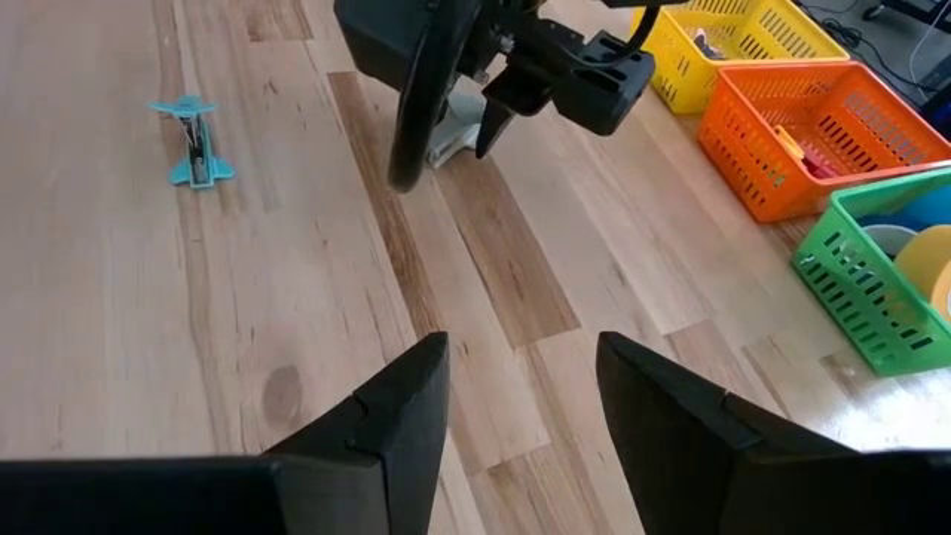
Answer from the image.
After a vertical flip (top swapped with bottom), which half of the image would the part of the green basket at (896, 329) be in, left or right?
right
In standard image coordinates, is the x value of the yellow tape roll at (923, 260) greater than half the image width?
yes
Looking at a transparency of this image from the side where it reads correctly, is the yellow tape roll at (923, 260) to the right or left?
right
